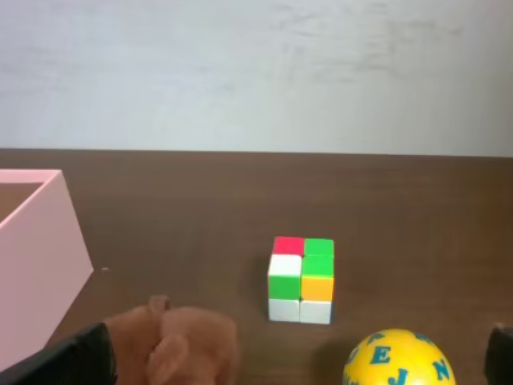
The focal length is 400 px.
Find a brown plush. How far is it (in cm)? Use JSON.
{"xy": [176, 343], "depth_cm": 21.7}
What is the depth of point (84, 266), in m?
0.351
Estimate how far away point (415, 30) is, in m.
0.523
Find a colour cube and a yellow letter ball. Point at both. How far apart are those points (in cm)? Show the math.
Colour cube: pixel (302, 257), depth ≈ 31.1 cm
Yellow letter ball: pixel (397, 379), depth ≈ 21.0 cm
Difference in the image plane ≈ 7.2 cm
Depth difference = 31.1 - 21.0 = 10.1 cm
Straight-line distance = √(difference in the image plane² + depth difference²) = √(7.2² + 10.1²) = 12.4 cm
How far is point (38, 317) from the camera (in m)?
0.283
